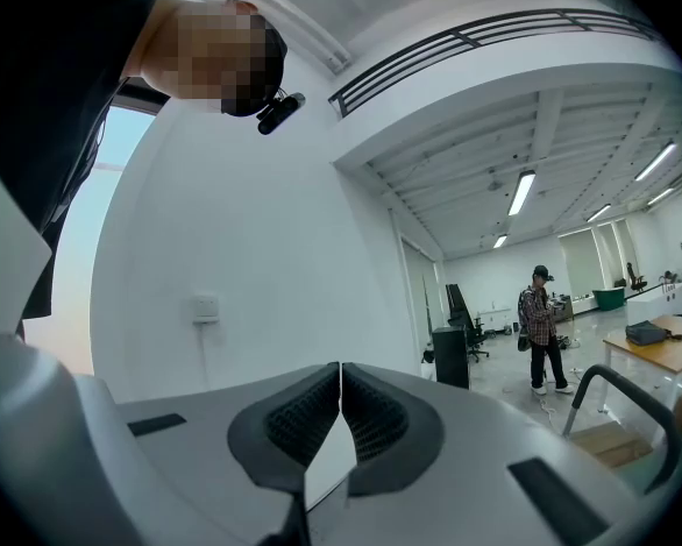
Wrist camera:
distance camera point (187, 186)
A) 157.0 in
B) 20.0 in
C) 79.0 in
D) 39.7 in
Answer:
B
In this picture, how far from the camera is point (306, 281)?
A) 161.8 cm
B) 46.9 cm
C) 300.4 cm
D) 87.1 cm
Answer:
D
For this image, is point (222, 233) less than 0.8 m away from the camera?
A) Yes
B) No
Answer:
A
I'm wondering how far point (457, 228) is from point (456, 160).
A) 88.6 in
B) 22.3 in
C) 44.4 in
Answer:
A
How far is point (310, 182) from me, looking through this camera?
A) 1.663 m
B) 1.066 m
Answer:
B
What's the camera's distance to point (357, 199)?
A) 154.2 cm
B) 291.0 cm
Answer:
A
